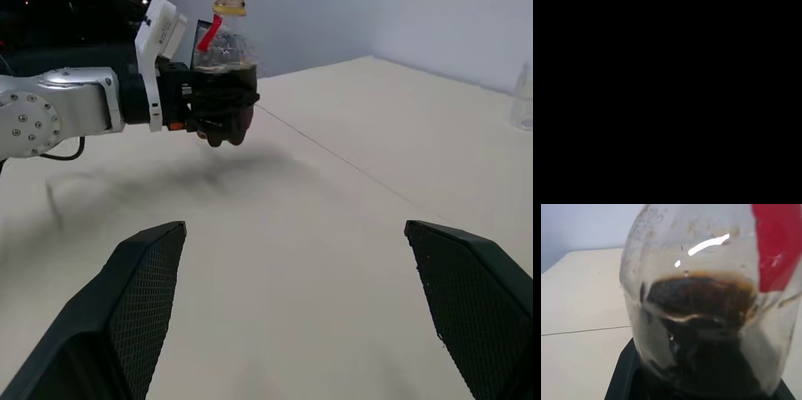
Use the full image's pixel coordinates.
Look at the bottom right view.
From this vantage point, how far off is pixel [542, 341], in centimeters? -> 24.2 centimeters
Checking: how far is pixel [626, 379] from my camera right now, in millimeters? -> 62 millimeters
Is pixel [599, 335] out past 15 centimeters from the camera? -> Yes
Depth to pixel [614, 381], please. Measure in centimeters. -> 6.1 centimeters
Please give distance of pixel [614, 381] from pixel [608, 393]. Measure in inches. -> 0.2 inches
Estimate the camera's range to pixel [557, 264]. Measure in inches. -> 20.5 inches
